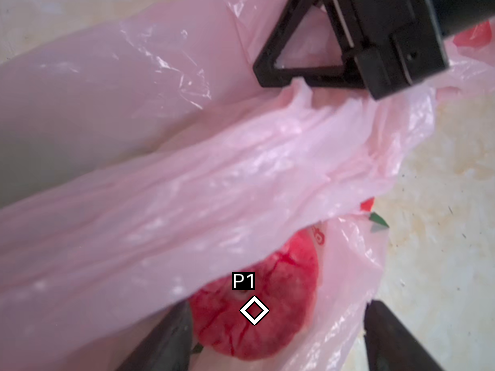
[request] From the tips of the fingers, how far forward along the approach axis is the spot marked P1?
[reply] The approach-axis offset between the TCP and the spot marked P1 is 2.0cm.
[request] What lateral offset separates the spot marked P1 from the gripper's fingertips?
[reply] To be in line with the spot marked P1, the fingertips should slide 0.9cm to the left.
